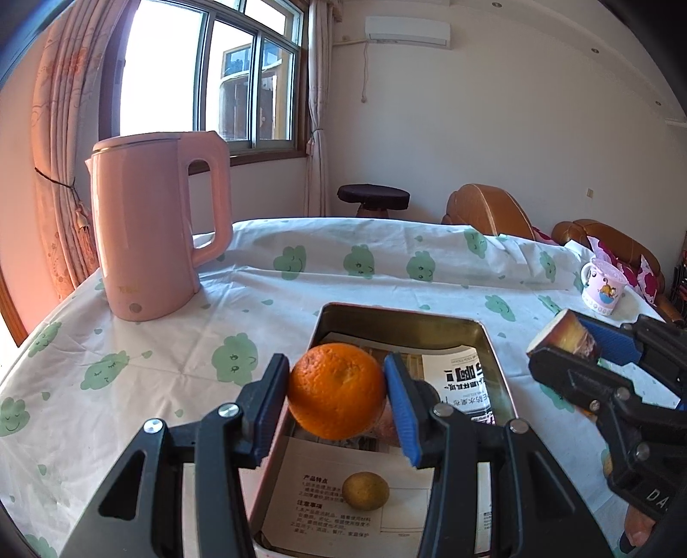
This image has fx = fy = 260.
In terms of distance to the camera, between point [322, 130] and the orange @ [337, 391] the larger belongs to point [322, 130].
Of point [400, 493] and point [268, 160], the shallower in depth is point [400, 493].
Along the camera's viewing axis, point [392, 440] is 0.145m out.
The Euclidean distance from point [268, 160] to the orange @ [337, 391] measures 1.833m.
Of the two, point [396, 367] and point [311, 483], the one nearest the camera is point [396, 367].
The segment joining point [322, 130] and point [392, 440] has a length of 2.386m.
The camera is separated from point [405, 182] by 2.267m.
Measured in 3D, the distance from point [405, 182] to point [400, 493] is 2.521m.
